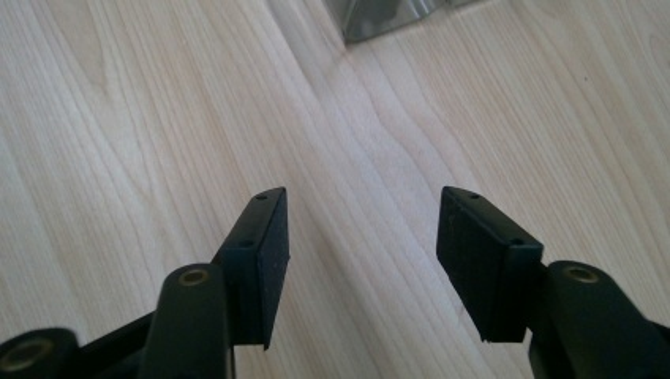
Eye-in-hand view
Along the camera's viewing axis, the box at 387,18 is 17.4 cm out.
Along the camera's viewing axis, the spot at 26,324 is 12.7 cm out.
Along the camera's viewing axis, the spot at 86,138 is 13.9 cm out.
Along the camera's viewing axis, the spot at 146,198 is 14.1 cm out.
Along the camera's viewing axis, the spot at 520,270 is 6.9 cm out.
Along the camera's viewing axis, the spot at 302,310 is 14.8 cm out.
